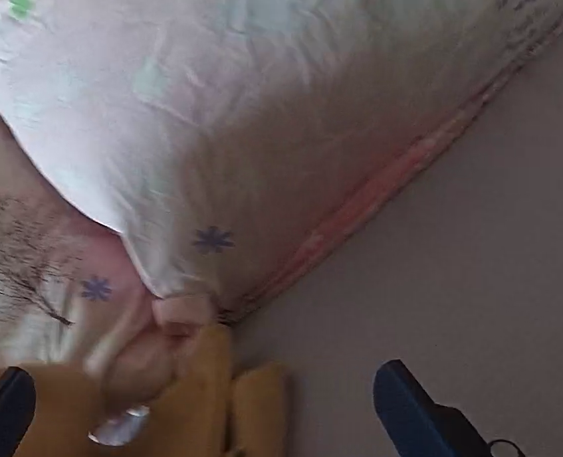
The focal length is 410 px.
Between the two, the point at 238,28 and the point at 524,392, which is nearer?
the point at 524,392

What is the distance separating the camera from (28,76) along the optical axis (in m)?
0.212

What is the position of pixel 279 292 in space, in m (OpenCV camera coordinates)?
(-0.001, 0.046, 0.293)

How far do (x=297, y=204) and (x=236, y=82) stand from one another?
0.280 ft

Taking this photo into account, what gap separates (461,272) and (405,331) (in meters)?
0.040

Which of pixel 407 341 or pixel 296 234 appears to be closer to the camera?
pixel 407 341

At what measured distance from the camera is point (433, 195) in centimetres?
23.8

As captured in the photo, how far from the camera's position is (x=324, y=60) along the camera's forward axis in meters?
0.198

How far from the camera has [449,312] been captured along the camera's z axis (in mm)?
183

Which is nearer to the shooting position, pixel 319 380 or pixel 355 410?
pixel 355 410

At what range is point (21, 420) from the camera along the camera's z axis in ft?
0.267

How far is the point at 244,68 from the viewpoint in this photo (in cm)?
19.6

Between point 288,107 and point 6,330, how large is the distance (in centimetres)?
28.6

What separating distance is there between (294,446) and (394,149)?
0.184m

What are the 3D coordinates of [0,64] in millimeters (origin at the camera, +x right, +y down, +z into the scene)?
(-186, -119, 217)

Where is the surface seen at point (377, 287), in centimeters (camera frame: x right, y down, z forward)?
(5.6, 3.3, 22.8)

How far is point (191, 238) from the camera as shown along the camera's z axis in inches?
9.92

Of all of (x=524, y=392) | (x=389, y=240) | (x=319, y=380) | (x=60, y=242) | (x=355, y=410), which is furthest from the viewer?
(x=60, y=242)

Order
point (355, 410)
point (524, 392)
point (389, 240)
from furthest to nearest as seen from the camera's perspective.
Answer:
1. point (389, 240)
2. point (355, 410)
3. point (524, 392)

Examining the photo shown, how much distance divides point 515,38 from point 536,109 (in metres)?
0.049

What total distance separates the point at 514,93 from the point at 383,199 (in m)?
0.118

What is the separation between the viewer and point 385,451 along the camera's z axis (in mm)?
158

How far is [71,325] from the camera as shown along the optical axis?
11.47 inches
